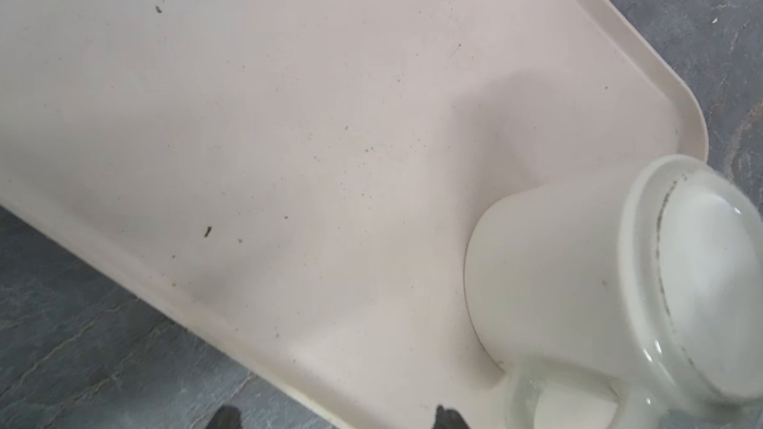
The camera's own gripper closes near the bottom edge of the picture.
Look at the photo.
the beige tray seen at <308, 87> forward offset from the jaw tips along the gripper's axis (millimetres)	119
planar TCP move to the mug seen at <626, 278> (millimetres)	right 85 and up 9
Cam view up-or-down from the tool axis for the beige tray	up
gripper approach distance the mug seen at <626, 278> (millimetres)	38
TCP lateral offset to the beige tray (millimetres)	left 12
